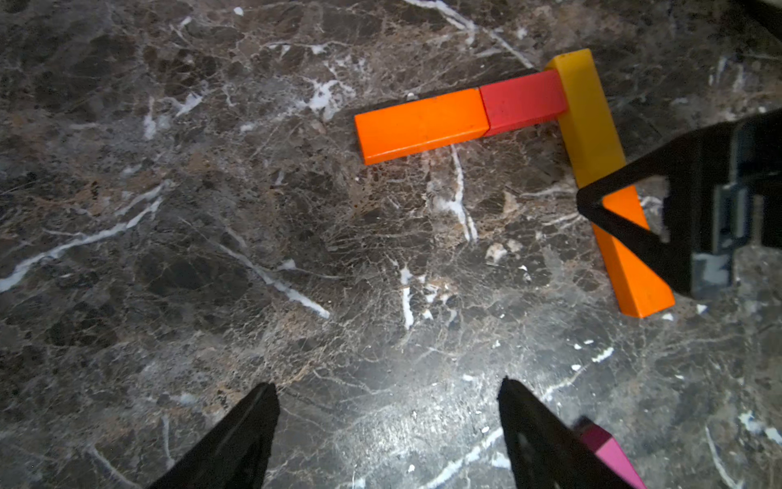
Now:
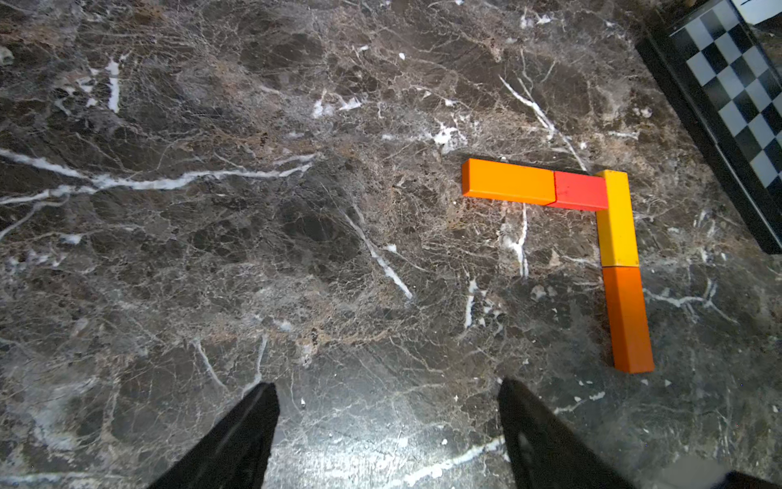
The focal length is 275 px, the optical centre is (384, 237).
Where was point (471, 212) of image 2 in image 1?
[382, 183]
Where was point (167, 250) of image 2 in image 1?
[26, 360]
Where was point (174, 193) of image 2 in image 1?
[13, 293]
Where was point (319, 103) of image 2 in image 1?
[149, 118]
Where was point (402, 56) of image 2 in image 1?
[239, 11]
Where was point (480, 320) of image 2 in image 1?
[425, 314]
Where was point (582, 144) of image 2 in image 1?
[519, 32]
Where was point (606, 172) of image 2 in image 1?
[557, 60]
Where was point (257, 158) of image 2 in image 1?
[94, 216]
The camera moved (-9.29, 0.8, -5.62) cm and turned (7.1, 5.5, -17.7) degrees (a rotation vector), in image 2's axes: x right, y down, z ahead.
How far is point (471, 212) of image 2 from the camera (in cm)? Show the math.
In image 1: (382, 183)
Lens distortion: small
Corrected for the turn = (382, 183) rotated by (-7.1, -5.5, 17.7) degrees = (367, 215)
Parallax in x = 367 − 471 = -104 px
Pixels from centre = 367 − 384 = -17 px
Depth = (focal length × move right − pixels from centre × move ahead) ÷ parallax = (275 × (-9.29) − (-17) × (-5.62)) ÷ (-104) = (-2554.75 − 95.54) ÷ (-104) = -2650.29 ÷ (-104) = 25.5 cm
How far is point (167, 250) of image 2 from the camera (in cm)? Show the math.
In image 1: (26, 360)
Lens distortion: small
Corrected for the turn = (26, 360) rotated by (-7.1, -5.5, 17.7) degrees = (-107, 279)
Parallax in x = -107 − 167 = -274 px
Pixels from centre = -107 − 384 = -491 px
Depth = (focal length × move right − pixels from centre × move ahead) ÷ parallax = (275 × (-9.29) − (-491) × (-5.62)) ÷ (-274) = (-2554.75 − 2759.42) ÷ (-274) = -5314.17 ÷ (-274) = 19.4 cm
